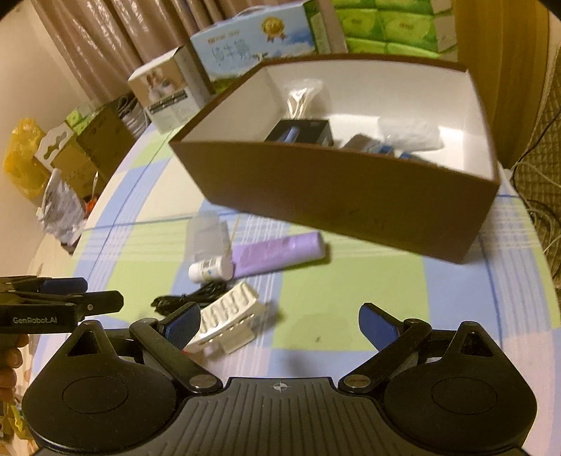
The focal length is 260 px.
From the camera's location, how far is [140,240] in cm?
39.0

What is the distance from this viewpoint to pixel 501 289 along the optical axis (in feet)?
0.624

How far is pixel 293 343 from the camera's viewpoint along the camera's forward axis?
0.767ft

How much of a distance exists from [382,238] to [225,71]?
51.8 centimetres

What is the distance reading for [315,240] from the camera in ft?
0.843

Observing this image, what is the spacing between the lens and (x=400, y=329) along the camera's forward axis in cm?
9.1

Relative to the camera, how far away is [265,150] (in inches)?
8.75

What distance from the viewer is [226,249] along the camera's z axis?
31.7cm

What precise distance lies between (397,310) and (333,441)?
20.9cm

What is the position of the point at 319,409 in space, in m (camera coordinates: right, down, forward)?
(0.009, 0.036, 0.048)

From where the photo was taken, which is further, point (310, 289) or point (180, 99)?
point (180, 99)

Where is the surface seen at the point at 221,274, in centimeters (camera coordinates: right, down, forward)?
(-6.2, 3.3, 27.5)

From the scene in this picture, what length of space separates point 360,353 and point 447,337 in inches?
5.91

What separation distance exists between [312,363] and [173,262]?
22.8 cm

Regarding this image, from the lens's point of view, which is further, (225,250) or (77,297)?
(225,250)

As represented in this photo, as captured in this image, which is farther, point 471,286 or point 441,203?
point 471,286

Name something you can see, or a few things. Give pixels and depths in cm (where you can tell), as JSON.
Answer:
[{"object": "dark blue carton", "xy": [302, 132], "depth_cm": 33.6}, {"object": "clear wrapped pack", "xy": [410, 134]}]

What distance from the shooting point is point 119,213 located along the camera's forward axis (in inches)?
18.12
